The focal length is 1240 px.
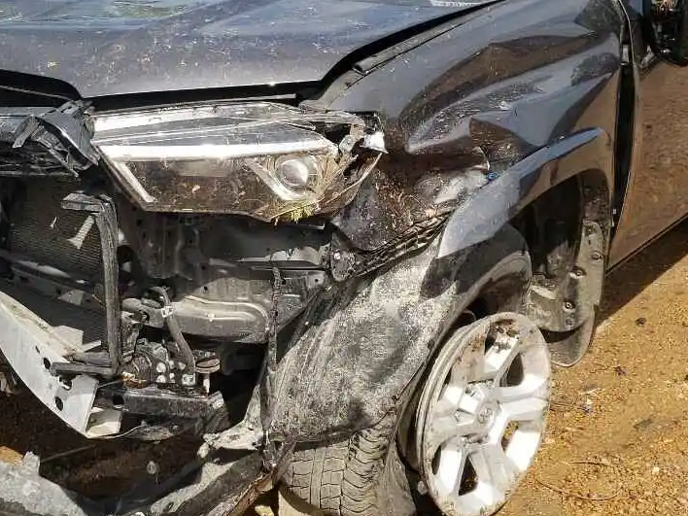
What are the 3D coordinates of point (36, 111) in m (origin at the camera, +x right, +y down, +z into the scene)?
(-0.65, -0.31, 2.57)

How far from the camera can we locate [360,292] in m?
2.73

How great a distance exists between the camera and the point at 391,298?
9.00 ft

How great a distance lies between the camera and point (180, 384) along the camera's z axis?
265 centimetres

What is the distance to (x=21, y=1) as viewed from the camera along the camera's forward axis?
2.90 metres

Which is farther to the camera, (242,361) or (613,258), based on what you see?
(613,258)

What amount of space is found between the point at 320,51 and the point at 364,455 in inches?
36.6

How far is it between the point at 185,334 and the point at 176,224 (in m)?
0.25

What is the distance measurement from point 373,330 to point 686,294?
2.90 meters

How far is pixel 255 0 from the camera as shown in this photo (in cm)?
293

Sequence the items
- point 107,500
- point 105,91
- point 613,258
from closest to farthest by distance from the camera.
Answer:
point 105,91 → point 107,500 → point 613,258

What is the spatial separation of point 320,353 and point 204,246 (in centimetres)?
34

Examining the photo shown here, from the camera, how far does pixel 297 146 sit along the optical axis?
2486 millimetres

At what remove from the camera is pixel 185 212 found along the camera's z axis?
8.27 ft

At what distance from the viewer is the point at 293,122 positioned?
2.53 m

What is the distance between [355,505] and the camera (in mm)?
2968

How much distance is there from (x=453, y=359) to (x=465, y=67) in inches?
27.7

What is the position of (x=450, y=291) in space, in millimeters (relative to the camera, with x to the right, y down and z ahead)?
(235, 72, 2809)

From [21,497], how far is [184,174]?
3.27 feet

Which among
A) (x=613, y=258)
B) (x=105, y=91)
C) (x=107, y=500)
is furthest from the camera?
(x=613, y=258)

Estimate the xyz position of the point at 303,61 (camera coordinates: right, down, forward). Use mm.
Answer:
(-86, -416, 2614)

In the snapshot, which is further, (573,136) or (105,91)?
(573,136)

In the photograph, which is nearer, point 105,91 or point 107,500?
point 105,91
